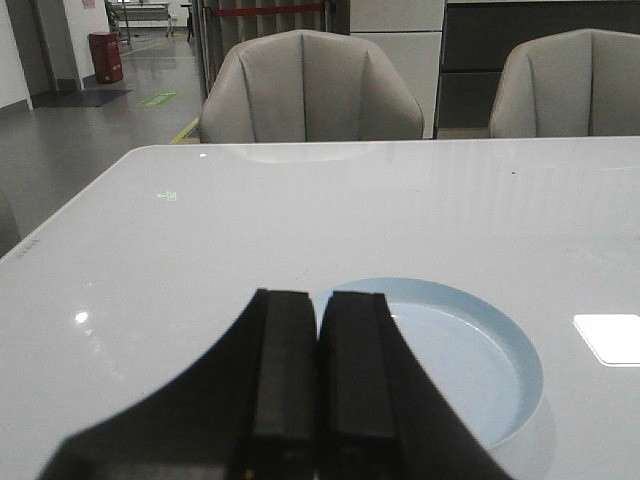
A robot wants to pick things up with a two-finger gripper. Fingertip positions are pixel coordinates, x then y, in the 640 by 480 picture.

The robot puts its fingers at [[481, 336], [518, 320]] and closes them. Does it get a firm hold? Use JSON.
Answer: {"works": true}

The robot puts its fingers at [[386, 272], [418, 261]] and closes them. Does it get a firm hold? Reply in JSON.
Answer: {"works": false, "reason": "misses"}

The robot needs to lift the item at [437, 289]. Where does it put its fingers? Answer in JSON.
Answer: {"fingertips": [[457, 327], [514, 311]]}

